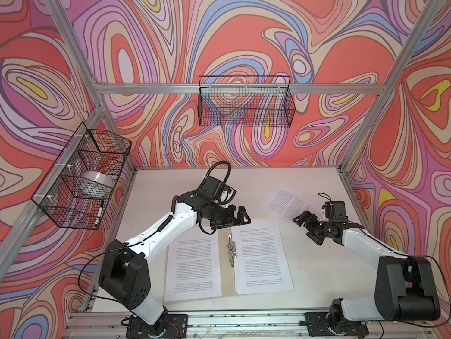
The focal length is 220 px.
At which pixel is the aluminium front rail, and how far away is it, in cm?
(311, 336), 73.2 cm
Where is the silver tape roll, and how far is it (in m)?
(93, 184), 0.711 m
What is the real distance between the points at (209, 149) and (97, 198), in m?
0.605
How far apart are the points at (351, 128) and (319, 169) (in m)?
0.260
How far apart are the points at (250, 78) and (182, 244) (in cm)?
75.7
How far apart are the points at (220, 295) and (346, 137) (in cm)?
98.3
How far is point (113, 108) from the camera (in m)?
0.988
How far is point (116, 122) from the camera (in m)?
1.041
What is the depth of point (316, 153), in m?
1.223
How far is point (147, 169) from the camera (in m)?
1.262
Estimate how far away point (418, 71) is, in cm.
79.6
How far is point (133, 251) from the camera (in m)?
0.452
